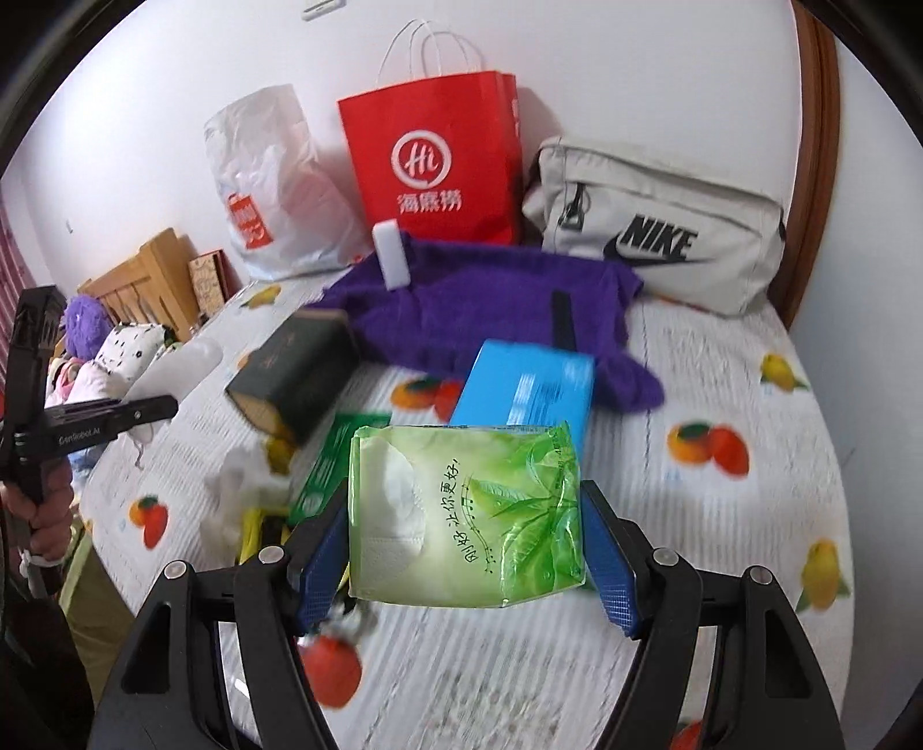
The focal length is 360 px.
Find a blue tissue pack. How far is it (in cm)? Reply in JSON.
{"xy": [517, 383], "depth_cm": 23.6}
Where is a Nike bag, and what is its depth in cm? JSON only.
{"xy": [703, 240], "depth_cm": 32.2}
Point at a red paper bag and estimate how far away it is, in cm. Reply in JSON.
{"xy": [434, 147], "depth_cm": 38.2}
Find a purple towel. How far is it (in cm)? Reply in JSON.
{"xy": [466, 295], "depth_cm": 41.9}
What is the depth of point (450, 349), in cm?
30.5
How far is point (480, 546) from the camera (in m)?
0.092
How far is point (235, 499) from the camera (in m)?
0.203
